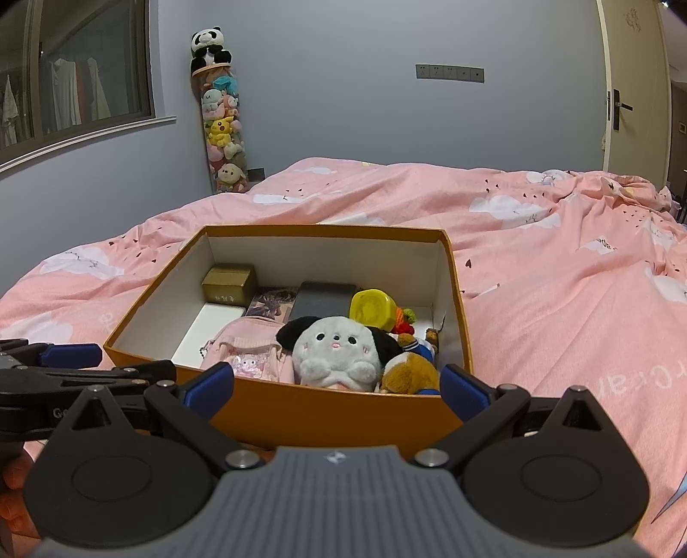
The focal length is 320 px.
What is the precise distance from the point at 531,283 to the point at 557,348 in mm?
121

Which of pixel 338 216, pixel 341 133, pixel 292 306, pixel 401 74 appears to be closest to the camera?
pixel 292 306

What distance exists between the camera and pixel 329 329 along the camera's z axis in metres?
0.28

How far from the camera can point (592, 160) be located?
1468mm

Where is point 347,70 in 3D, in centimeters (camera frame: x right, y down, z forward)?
(6.0, -135.6, 165.4)

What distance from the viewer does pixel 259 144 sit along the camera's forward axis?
2.01m

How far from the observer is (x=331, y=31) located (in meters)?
1.53

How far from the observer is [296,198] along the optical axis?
0.77 metres

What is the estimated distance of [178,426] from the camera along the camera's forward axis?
0.07 m

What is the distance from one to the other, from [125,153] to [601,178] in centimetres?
206.5

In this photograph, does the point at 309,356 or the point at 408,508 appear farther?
the point at 309,356

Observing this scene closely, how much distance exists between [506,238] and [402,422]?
18.07 inches

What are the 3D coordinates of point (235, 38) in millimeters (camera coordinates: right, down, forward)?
(-691, -1712, 1613)

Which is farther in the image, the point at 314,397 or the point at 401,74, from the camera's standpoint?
the point at 401,74

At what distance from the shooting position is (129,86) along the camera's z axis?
1.33 metres

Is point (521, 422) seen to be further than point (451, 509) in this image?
Yes

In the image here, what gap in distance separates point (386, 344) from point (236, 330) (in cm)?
14.9

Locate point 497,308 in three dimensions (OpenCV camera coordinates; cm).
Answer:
(16.3, 1.9, 30.2)

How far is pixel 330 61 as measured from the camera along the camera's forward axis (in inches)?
64.59

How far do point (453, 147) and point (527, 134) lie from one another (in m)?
0.51

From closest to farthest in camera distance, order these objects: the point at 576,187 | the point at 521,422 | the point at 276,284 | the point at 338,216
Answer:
the point at 521,422 → the point at 276,284 → the point at 338,216 → the point at 576,187

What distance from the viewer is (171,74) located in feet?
4.82

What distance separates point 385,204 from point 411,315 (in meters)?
0.35
